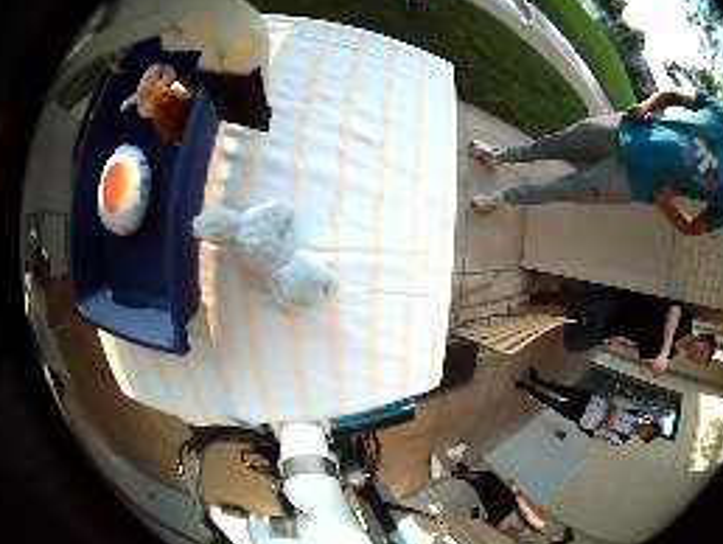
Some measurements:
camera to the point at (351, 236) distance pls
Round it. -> About 32 centimeters
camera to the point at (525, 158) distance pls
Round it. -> About 87 centimeters
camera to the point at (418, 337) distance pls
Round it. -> About 39 centimeters
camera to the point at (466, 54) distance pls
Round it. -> About 90 centimeters
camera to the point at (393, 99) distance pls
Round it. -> About 28 centimeters
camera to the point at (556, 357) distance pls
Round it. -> About 216 centimeters
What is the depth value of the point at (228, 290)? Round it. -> About 29 centimeters
